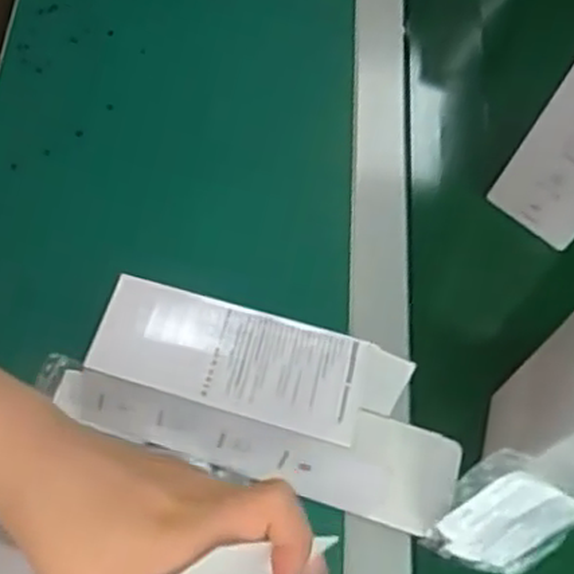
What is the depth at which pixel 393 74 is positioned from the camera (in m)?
1.061

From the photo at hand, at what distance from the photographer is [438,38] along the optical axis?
1110 mm

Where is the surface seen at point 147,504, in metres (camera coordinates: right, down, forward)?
(-0.050, 0.077, 0.277)

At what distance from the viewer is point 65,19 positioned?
26.28 inches

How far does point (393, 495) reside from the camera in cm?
51.0

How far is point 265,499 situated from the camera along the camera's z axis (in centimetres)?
27.0

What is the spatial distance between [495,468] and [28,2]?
0.518 meters

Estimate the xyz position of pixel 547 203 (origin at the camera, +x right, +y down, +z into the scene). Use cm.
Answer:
(18.9, -6.1, 59.2)

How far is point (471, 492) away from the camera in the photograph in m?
0.477

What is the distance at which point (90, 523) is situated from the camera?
277 millimetres

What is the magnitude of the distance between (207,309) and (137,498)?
0.221 m

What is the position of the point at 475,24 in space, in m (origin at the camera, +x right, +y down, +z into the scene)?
(0.247, -0.349, 1.067)

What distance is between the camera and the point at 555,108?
52.9cm

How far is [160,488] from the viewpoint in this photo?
0.281 metres

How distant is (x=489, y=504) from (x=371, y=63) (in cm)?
73.8
